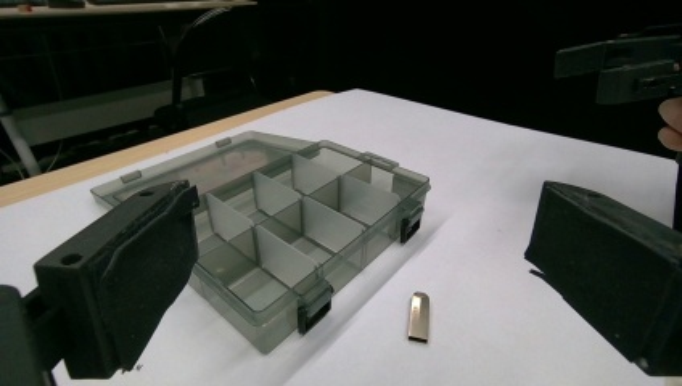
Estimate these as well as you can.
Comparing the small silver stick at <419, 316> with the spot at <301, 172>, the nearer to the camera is the small silver stick at <419, 316>.
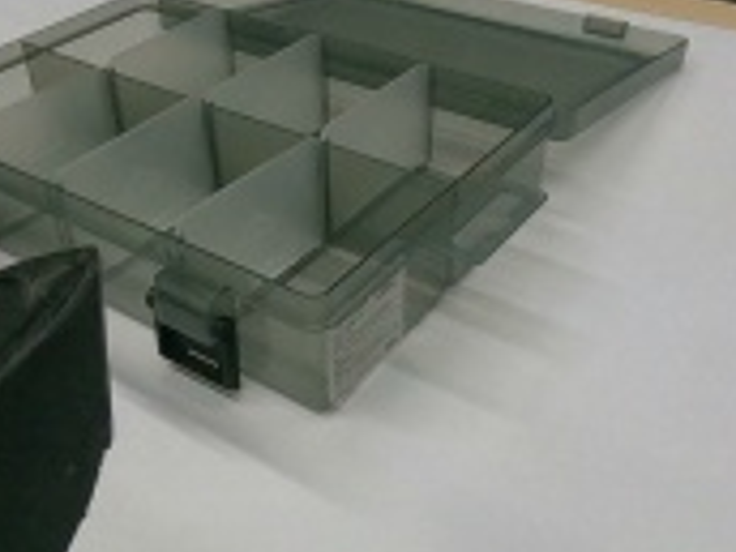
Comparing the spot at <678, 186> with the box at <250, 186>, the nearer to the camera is the box at <250, 186>.
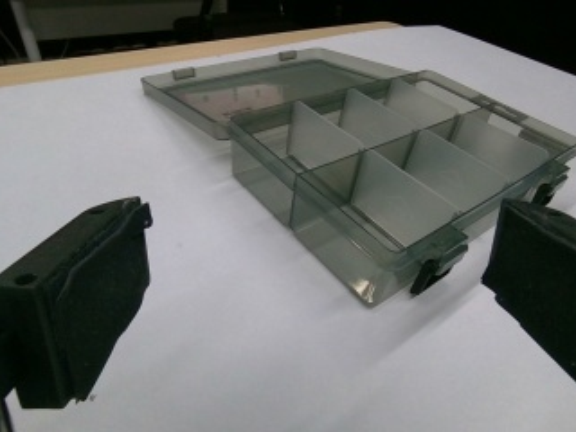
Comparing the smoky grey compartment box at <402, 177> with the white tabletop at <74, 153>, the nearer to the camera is the smoky grey compartment box.
